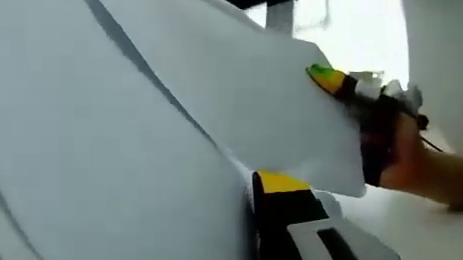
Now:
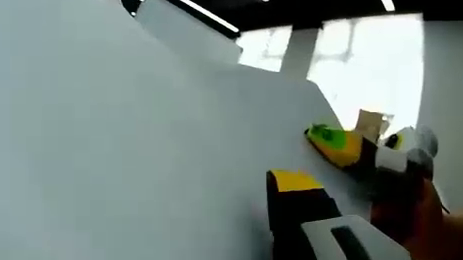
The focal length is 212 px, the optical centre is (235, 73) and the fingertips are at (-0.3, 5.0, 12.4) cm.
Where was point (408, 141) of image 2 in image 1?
[392, 88]
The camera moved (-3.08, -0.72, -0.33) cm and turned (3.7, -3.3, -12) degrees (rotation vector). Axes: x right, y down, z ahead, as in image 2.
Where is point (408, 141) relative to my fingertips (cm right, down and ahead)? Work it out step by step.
In image 1: (392, 88)
Lens distortion: too large to triangulate
Depth by eye ≈ 18.2 cm
Right of the camera ≈ 20.9 cm
Down from the camera ≈ 8.3 cm
From the fingertips = (right, down, depth) − fingertips = (20.9, 8.3, 18.2) − (-0.3, 5.0, 12.4) = (21.2, 3.3, 5.8) cm
Between the fingers? no
